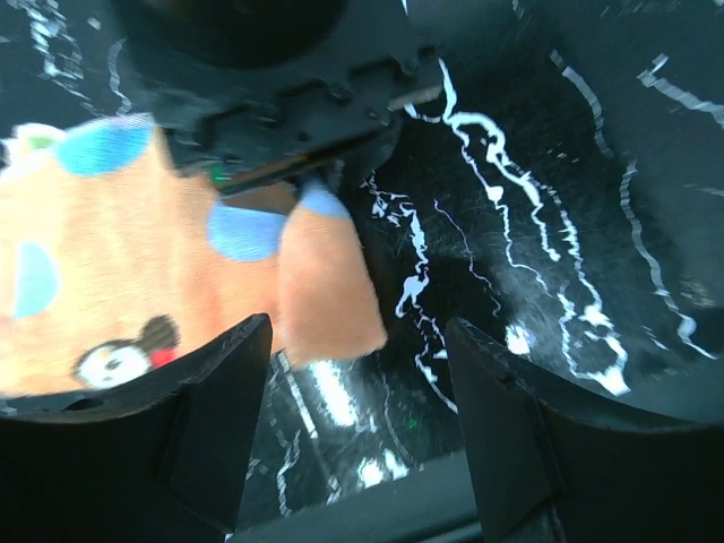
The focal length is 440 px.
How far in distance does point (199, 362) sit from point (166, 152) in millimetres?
57

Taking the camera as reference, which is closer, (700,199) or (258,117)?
(258,117)

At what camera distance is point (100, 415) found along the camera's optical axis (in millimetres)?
68

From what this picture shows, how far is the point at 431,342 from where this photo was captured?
0.676 feet

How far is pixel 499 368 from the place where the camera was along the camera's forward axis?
102 millimetres

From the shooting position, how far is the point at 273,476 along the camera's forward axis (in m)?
0.22

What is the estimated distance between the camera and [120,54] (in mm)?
243

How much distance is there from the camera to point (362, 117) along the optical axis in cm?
12.2

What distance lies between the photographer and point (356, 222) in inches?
8.44

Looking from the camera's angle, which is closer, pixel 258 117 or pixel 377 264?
pixel 258 117

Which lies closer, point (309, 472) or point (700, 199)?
point (700, 199)

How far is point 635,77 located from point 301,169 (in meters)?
0.16

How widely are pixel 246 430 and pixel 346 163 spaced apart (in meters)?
0.09

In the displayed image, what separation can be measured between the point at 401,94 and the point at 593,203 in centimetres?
11.6

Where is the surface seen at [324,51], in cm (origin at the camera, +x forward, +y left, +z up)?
(11.6, 1.0, 5.9)

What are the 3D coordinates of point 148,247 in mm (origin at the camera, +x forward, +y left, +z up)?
(207, 101, 13)

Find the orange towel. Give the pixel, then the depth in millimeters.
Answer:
(322, 284), 162 millimeters

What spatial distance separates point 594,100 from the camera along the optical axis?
7.63 inches
